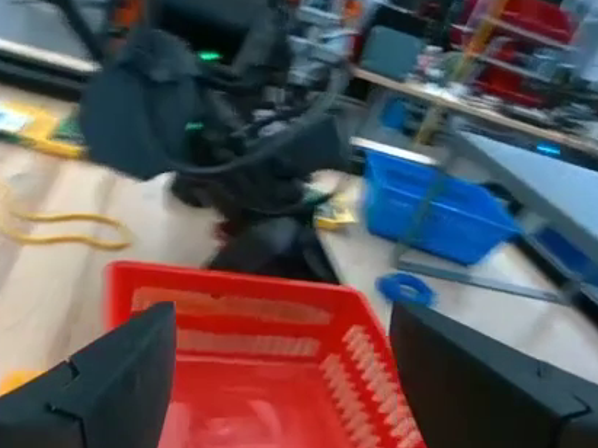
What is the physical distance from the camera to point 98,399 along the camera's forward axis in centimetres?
5.9

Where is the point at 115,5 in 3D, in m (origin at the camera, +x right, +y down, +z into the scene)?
(-0.932, -1.115, 2.310)

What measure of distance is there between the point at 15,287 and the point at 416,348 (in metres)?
0.26

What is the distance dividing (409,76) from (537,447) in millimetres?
2272

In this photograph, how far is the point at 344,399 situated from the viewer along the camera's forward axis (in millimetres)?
273

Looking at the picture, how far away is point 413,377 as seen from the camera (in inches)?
3.79

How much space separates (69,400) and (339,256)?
15.68 inches

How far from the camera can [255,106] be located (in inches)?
11.64

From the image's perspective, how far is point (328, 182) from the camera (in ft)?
1.99

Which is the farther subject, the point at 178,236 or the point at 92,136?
the point at 178,236

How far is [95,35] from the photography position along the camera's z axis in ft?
1.66

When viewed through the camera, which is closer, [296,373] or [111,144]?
[111,144]

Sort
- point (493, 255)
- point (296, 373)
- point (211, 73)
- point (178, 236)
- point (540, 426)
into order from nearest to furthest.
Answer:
1. point (540, 426)
2. point (211, 73)
3. point (296, 373)
4. point (178, 236)
5. point (493, 255)

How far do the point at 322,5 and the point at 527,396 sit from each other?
7.144 ft

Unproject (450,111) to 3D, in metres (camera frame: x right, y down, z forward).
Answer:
(0.682, -0.515, 2.278)

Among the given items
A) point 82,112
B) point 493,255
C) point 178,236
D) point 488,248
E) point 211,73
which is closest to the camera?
point 82,112

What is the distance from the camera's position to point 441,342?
87mm

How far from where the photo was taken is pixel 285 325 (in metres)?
0.29

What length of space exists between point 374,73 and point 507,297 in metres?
1.79

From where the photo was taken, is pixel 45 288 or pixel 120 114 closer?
pixel 120 114

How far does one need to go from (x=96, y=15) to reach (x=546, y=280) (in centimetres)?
244.4

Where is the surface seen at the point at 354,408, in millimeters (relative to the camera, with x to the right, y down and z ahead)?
(30, 102, 264)

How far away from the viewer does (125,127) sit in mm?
229
